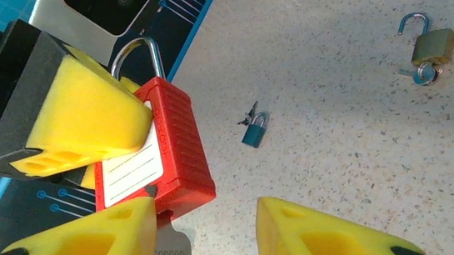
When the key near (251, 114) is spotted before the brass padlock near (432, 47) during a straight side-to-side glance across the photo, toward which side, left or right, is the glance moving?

right

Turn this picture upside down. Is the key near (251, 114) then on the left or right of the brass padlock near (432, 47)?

right

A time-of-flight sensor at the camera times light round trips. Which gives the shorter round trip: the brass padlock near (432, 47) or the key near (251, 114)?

the brass padlock

